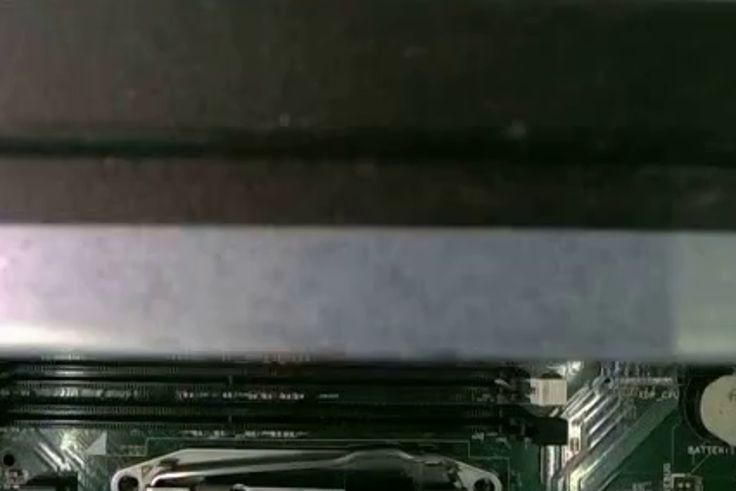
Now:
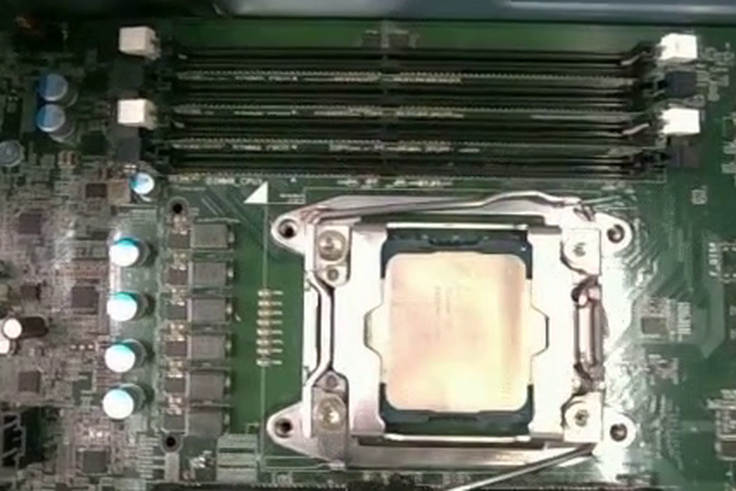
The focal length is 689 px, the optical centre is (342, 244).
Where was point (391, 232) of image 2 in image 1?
out of view
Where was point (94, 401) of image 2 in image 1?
out of view
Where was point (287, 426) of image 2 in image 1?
out of view
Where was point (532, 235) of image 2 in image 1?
out of view
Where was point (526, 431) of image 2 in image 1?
out of view
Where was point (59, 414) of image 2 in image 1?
out of view
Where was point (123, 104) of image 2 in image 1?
out of view
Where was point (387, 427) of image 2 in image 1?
out of view
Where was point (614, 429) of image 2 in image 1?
out of view
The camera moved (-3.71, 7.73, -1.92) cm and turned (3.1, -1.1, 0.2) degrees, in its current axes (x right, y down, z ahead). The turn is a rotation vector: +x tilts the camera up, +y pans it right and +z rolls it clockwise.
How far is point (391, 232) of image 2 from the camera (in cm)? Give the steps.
In image 1: out of view, so can't triangulate
Depth by eye: about 19.3 cm
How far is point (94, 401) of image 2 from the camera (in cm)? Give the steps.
In image 1: out of view, so can't triangulate
Depth by eye: about 19.3 cm
